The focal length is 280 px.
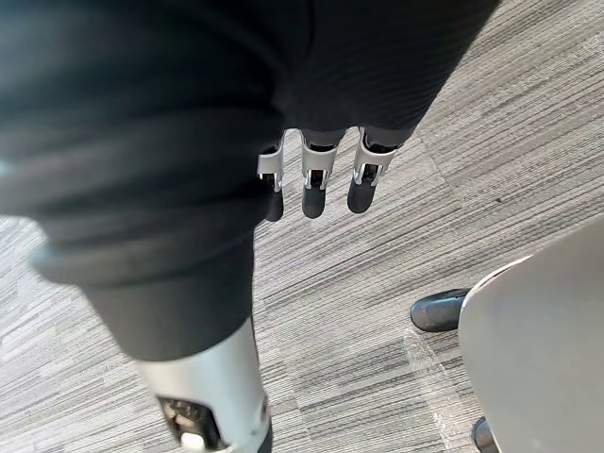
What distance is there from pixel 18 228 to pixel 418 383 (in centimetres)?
157.6

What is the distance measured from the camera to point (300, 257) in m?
0.650

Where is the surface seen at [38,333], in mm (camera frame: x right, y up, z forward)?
(-933, -347, 1026)

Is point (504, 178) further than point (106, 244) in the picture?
Yes

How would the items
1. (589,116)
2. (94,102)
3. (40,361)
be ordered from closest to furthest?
(94,102) < (589,116) < (40,361)

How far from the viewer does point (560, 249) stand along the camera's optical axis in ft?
0.499

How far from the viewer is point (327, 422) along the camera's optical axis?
59.5 cm

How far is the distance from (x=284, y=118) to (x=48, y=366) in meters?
1.327

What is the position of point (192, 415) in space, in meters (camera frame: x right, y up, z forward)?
(-0.023, -0.040, 0.064)

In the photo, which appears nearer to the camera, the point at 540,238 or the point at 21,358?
the point at 540,238

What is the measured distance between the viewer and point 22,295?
3.630ft

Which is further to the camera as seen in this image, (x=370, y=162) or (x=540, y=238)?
(x=540, y=238)

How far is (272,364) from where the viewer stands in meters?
0.653

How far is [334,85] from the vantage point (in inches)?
2.72

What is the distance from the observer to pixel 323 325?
61.6 centimetres

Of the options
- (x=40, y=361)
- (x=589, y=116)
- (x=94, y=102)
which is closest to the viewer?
(x=94, y=102)

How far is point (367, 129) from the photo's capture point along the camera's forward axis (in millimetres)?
112

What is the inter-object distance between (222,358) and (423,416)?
2.016 feet

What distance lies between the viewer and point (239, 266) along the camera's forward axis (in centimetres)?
6.4

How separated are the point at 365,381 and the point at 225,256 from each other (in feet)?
1.995

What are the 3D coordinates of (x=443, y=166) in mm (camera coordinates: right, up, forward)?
(287, 139, 557)

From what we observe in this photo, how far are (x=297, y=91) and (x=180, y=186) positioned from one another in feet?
0.126
